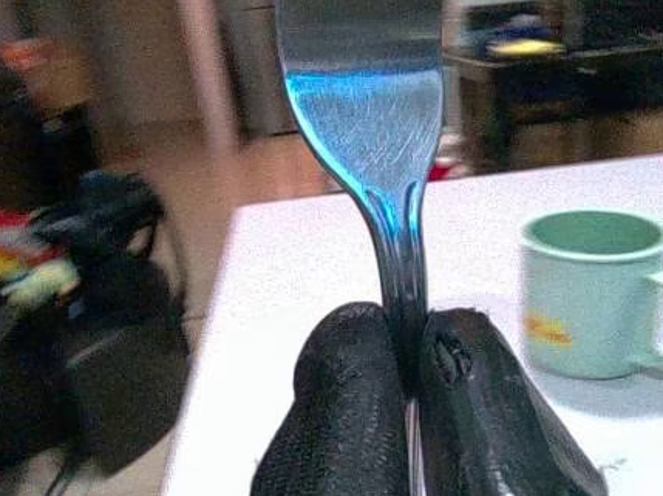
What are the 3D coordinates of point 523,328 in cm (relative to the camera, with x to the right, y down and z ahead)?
(12.5, 5.2, 40.4)

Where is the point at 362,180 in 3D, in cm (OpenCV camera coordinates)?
(0.5, -1.2, 10.9)

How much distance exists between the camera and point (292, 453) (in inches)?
2.59

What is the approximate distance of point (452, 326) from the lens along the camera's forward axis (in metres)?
0.08

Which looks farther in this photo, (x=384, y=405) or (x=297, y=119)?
(x=297, y=119)

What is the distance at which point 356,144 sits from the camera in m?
0.11

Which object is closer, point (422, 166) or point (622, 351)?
point (422, 166)

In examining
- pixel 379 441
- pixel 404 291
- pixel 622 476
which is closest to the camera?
pixel 379 441

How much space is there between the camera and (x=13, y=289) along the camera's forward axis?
1.13 metres

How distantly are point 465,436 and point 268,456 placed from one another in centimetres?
2.2

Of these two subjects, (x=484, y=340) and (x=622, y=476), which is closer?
(x=484, y=340)

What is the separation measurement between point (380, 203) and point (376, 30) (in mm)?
35

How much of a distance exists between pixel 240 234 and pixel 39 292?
0.69 meters

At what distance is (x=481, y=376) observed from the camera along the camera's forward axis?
7.2cm

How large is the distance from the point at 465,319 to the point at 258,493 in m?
0.04

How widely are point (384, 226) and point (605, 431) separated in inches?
10.94

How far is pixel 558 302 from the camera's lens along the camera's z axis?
1.160ft

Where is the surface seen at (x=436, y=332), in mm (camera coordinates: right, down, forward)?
(14, 12, 84)

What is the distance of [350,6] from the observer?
0.12m

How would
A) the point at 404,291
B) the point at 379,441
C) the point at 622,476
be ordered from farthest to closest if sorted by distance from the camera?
the point at 622,476 → the point at 404,291 → the point at 379,441

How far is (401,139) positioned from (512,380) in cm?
5.5

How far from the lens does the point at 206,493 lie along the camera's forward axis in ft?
1.07

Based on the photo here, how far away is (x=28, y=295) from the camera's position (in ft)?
3.74
